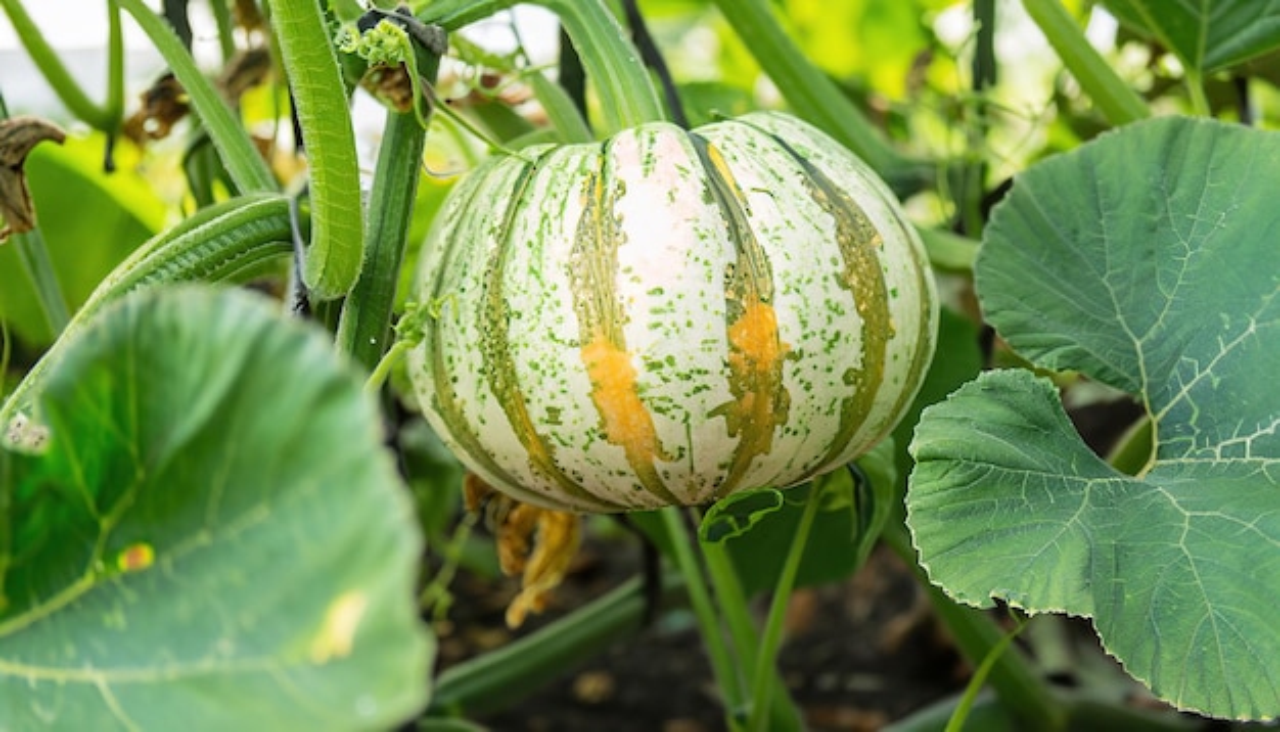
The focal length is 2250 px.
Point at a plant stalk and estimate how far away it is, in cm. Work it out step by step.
Position in the image: (542, 653)
Edges: (428, 712), (679, 581)
Span in the image = sqrt((679 - 428)^2 + (712 - 581)^2) = 283 px
Actual span: about 14.3 cm
Depth = focal length * actual span / span in the image = 2250 * 14.3 / 283 = 113.7 cm
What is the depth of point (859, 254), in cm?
77.8
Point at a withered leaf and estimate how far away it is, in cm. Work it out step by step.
Position in the image: (526, 544)
Edges: (475, 475), (549, 598)
Span in the image = sqrt((549 - 475)^2 + (598 - 475)^2) = 144 px
Actual span: about 6.0 cm
Depth = focal length * actual span / span in the image = 2250 * 6.0 / 144 = 93.8 cm
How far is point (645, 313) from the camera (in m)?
0.748
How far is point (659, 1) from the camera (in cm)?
149.6
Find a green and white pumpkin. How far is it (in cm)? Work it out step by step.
Position in the image: (671, 313)
Edges: (414, 350), (933, 285)
Span in the image = sqrt((933 - 414)^2 + (350 - 285)^2) = 523 px
Actual span: about 17.9 cm
Depth = focal length * actual span / span in the image = 2250 * 17.9 / 523 = 77.0 cm
